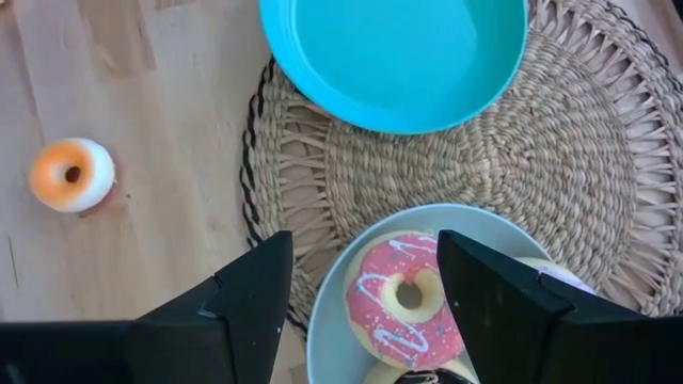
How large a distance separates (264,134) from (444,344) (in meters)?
0.180

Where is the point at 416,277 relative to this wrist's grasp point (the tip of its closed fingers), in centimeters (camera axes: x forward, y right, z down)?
(10.9, 3.8, 3.7)

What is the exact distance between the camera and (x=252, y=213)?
246 mm

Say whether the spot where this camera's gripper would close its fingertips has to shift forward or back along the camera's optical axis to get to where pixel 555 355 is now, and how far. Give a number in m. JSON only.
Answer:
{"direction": "back", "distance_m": 0.049}

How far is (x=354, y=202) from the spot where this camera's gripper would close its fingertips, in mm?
146

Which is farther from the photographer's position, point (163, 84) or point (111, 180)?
point (163, 84)

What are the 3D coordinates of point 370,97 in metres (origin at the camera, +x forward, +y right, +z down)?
(0.262, 0.024, -0.070)

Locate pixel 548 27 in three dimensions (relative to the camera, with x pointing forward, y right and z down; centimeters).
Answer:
(29.2, 17.8, -13.9)

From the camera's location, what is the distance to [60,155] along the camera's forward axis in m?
0.225

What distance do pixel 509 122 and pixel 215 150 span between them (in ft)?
0.750

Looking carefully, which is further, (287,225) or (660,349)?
(287,225)

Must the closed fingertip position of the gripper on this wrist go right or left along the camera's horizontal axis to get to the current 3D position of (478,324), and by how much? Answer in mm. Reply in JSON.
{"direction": "right", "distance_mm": 24}

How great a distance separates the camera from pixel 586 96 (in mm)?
287

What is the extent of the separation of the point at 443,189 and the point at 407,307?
0.316ft

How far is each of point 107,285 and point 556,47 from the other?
0.393 m

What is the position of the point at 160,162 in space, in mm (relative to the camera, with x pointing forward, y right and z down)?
(249, -129, -20)

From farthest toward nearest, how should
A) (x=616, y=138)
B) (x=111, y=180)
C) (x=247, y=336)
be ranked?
1. (x=616, y=138)
2. (x=111, y=180)
3. (x=247, y=336)

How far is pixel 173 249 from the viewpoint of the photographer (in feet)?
0.790

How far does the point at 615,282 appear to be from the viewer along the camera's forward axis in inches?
10.44

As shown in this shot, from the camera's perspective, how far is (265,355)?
0.076 metres

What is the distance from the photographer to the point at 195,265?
24.1 centimetres

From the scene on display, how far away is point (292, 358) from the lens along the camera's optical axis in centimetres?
23.7

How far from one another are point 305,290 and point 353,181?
84 mm

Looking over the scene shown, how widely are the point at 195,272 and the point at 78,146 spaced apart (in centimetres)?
11.3

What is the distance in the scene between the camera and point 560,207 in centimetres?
26.8

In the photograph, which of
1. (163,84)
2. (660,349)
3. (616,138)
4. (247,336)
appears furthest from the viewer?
(616,138)

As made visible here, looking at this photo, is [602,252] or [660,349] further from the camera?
[602,252]
